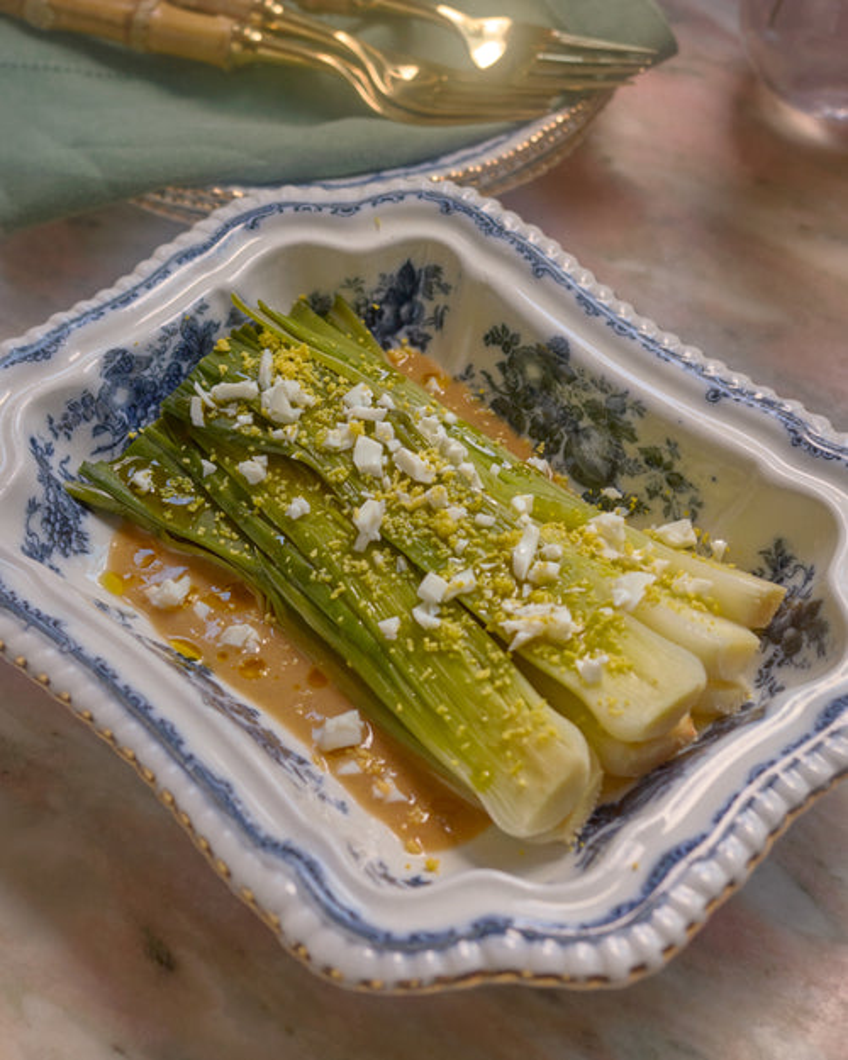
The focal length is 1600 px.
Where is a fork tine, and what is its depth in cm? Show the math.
Position in the image: (599, 44)
Edge pixels: (546, 34), (655, 53)
Apparent span = sqrt((655 - 546)^2 + (53 - 34)^2) = 111 px
Physical span ≈ 3.7 cm
Depth = focal length * physical span / apparent span = 1600 * 3.7 / 111 = 53.3 cm
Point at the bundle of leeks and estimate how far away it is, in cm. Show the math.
Position in the image: (441, 565)
Edge pixels: (172, 397), (691, 728)
Apparent span = sqrt((691 - 172)^2 + (728 - 397)^2) = 616 px
Physical span ≈ 15.4 cm
Depth = focal length * physical span / apparent span = 1600 * 15.4 / 616 = 40.0 cm
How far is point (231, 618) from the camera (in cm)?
41.5
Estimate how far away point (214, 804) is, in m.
0.34
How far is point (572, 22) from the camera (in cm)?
55.8
